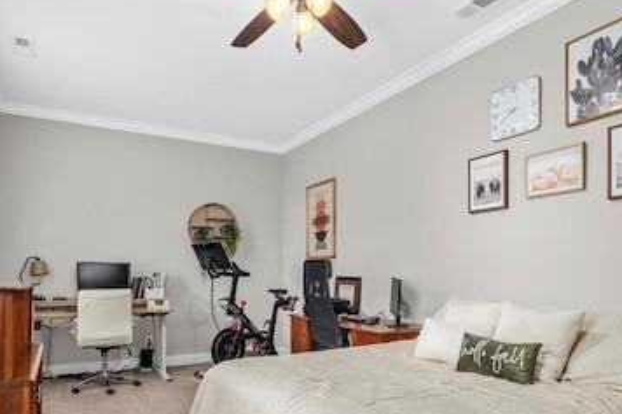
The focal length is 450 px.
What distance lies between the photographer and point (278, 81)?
4.34m

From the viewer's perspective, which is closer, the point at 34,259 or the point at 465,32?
the point at 465,32

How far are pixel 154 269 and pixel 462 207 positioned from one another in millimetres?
3593

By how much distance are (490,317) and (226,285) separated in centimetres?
371

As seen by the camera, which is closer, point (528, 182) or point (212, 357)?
point (528, 182)

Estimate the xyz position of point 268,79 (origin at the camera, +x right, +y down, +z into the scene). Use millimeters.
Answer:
(-415, -1133, 4285)

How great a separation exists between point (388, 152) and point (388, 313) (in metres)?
1.54

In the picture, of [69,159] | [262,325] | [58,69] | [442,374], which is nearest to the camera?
[442,374]

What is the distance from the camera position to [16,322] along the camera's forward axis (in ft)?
4.96

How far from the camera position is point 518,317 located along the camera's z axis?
2.56 meters

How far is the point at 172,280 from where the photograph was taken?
540cm

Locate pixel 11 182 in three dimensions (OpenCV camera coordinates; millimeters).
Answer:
(-3226, -247, 4652)

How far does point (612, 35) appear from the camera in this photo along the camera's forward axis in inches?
113

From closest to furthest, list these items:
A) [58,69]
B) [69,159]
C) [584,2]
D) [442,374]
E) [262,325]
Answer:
1. [442,374]
2. [584,2]
3. [58,69]
4. [69,159]
5. [262,325]

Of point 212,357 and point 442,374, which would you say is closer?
point 442,374

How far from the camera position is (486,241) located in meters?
3.42

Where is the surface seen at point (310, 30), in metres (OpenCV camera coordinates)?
(-0.02, -0.91, 2.52)

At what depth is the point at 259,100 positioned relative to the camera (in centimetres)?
478

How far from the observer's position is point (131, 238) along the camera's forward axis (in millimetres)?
5230

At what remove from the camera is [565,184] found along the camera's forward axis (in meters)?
2.99

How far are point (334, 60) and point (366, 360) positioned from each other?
2.54 m

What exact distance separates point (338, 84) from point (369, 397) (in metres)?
3.28

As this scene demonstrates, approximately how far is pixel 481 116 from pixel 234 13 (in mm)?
1938
